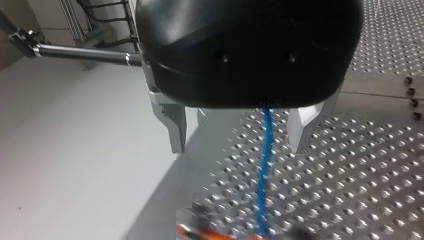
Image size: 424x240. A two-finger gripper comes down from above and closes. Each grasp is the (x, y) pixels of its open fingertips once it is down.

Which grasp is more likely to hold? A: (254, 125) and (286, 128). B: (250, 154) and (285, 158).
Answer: B

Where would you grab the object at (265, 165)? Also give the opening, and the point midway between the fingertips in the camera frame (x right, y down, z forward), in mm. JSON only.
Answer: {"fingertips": [[253, 157], [280, 160]], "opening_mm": 29, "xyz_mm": [57, 35, 332]}

